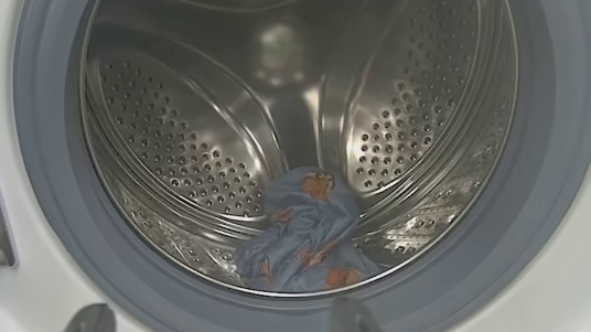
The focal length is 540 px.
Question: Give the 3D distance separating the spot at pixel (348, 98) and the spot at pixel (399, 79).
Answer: ~6.2 centimeters

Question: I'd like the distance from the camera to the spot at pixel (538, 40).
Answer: ~31.0 centimeters

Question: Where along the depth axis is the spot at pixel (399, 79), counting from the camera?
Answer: ~65.1 centimeters

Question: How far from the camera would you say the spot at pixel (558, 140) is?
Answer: ~32.3 centimeters

